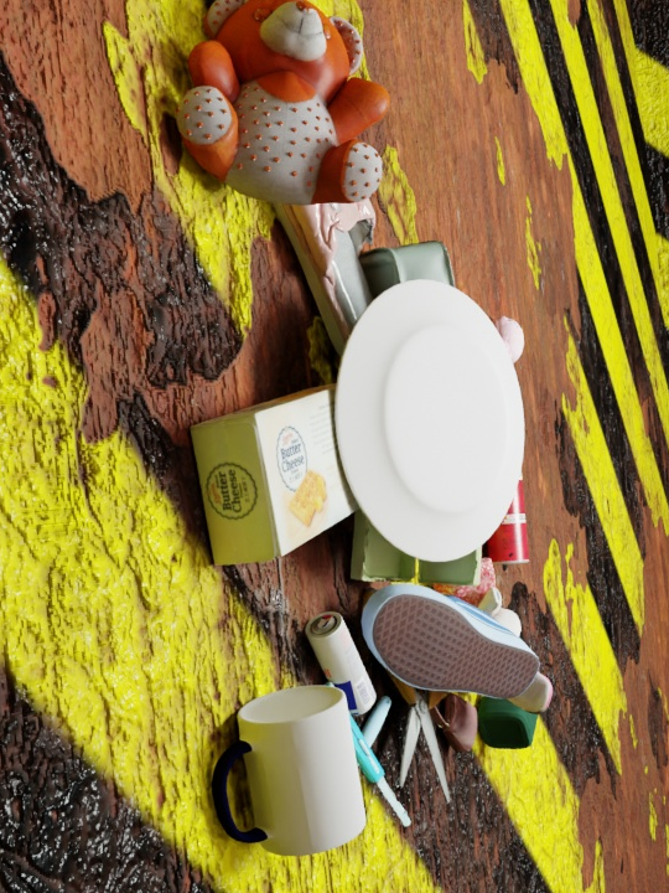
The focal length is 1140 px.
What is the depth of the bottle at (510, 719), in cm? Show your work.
Opposite edges: (477, 718), (537, 718)
Actual size ~ 7.1 cm
Size in pixels = 537 - 477 = 60 px
Depth = focal length * actual size / size in pixels = 1140 * 7.1 / 60 = 134.9 cm
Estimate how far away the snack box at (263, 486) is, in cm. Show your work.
Opposite edges: (258, 404), (288, 553)
Actual size ~ 11.9 cm
Size in pixels = sqrt((288 - 258)**2 + (553 - 404)**2) = 152 px
Depth = focal length * actual size / size in pixels = 1140 * 11.9 / 152 = 89.2 cm
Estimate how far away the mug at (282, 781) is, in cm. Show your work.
Opposite edges: (296, 686), (296, 856)
Actual size ~ 12.1 cm
Size in pixels = 856 - 686 = 170 px
Depth = focal length * actual size / size in pixels = 1140 * 12.1 / 170 = 81.1 cm
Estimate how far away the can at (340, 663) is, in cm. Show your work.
Opposite edges: (319, 614), (365, 712)
Actual size ~ 9.1 cm
Size in pixels = sqrt((365 - 319)**2 + (712 - 614)**2) = 108 px
Depth = focal length * actual size / size in pixels = 1140 * 9.1 / 108 = 96.1 cm
